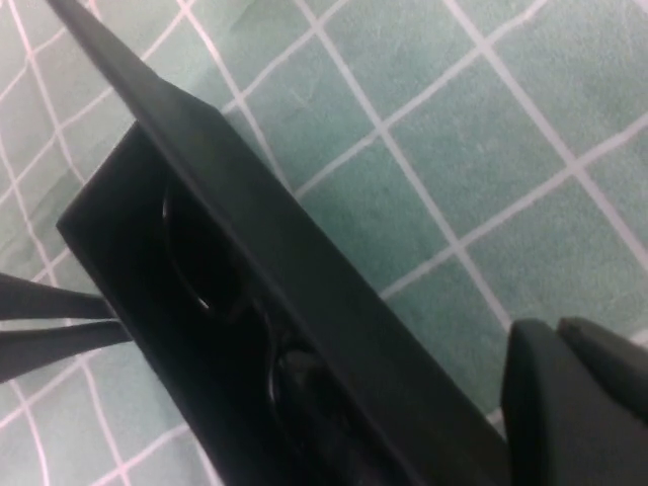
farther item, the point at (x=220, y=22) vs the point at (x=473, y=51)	The point at (x=220, y=22)
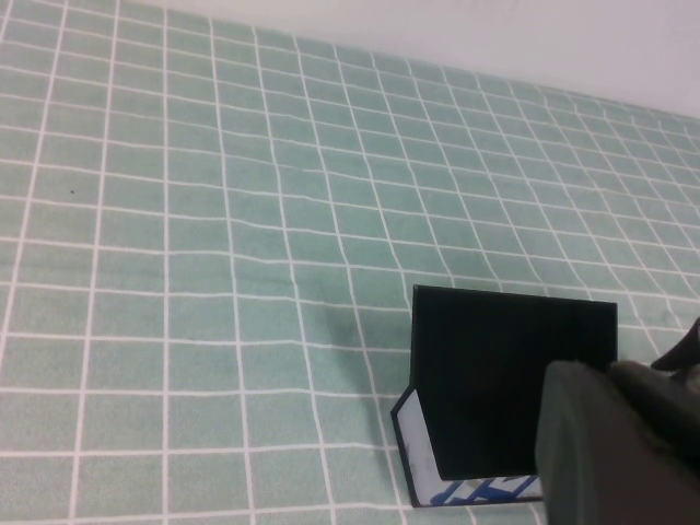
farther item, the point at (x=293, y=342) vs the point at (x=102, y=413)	The point at (x=293, y=342)
